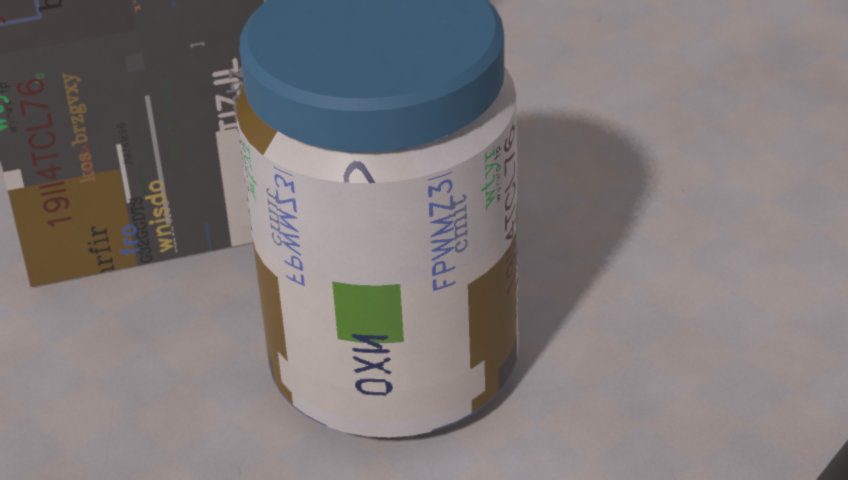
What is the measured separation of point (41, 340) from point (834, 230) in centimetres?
23.1

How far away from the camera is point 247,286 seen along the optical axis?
50.7 centimetres

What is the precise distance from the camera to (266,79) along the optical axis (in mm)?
399

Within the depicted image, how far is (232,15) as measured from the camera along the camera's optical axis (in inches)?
18.63

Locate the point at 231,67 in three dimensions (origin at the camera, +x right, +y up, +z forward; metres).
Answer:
(-0.053, 0.047, 0.483)

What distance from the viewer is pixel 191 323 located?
496 mm

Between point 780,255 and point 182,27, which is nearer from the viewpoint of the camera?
point 182,27

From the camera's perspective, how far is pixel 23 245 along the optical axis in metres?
0.500

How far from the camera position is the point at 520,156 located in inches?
21.70

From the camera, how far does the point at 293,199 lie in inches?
16.10

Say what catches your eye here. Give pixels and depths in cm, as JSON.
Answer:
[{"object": "jar", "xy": [382, 207], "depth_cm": 40.3}]

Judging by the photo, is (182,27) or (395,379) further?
(182,27)

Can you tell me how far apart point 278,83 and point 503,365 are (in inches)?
4.16

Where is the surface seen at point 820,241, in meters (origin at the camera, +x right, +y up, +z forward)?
(0.115, 0.000, 0.513)

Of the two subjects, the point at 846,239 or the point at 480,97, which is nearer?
the point at 480,97

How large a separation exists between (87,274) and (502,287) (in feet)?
0.453

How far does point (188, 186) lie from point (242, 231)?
0.079 feet

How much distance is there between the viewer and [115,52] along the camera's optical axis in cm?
47.0
